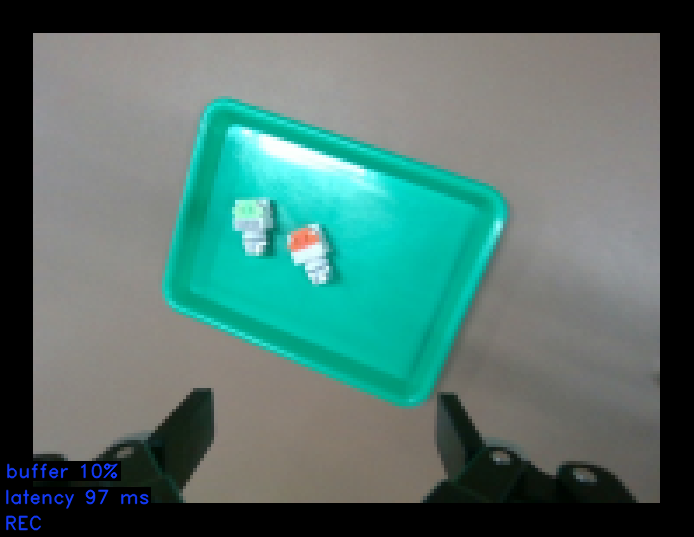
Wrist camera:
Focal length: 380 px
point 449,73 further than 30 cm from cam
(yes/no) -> yes
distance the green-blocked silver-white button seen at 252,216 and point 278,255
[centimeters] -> approximately 5.7 cm
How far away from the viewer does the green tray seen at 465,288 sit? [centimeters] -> approximately 38.8 cm
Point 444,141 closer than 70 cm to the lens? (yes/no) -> yes
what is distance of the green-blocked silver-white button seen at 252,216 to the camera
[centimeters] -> approximately 41.0 cm
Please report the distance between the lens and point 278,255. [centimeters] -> approximately 44.3 cm
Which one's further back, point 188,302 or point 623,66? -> point 188,302
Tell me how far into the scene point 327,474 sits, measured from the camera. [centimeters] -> approximately 48.2 cm
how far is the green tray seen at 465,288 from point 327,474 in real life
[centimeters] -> approximately 29.8 cm
